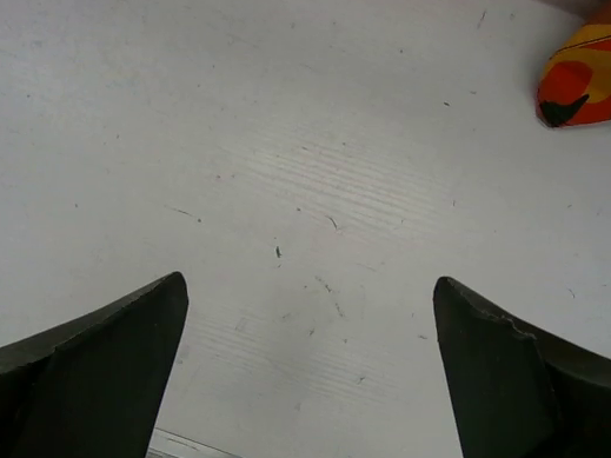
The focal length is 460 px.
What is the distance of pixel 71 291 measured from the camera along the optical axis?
0.343 meters

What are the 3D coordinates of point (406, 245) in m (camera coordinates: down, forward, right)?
(0.012, 0.339, 0.075)

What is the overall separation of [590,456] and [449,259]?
28.7 centimetres

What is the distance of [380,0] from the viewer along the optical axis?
339 millimetres

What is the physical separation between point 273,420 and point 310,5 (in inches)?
12.12

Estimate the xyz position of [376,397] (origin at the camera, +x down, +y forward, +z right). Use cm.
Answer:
(12.6, 33.9, 5.3)

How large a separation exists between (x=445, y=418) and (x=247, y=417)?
14.8 cm

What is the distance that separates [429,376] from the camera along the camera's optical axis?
339mm

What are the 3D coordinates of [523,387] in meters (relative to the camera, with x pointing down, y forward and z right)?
(0.029, 0.081, 0.040)

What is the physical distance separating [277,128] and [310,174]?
0.041m

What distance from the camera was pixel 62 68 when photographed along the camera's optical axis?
0.342 meters

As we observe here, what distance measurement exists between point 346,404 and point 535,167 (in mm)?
226

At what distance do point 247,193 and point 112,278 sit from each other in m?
0.117

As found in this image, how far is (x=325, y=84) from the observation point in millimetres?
339

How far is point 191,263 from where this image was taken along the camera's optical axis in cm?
34.1

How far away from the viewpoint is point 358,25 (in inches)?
13.36

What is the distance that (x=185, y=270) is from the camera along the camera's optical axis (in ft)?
1.119

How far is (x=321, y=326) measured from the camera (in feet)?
1.115
